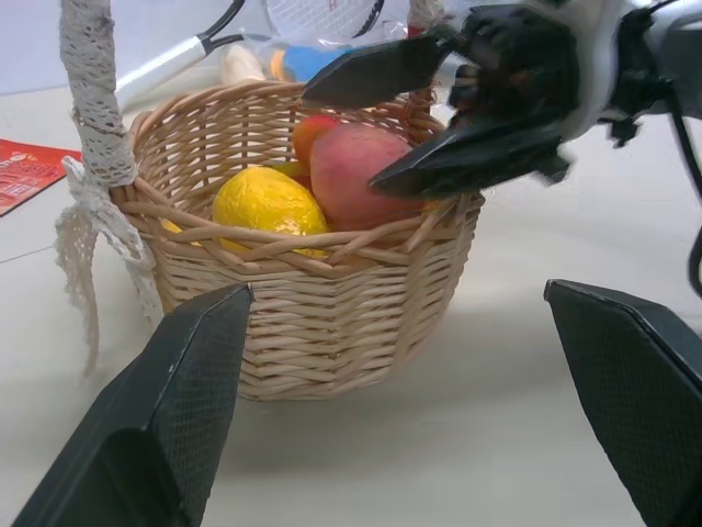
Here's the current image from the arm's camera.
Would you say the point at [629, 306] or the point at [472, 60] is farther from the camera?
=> the point at [472, 60]
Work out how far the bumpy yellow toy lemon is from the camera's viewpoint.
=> I'd say 216 mm.
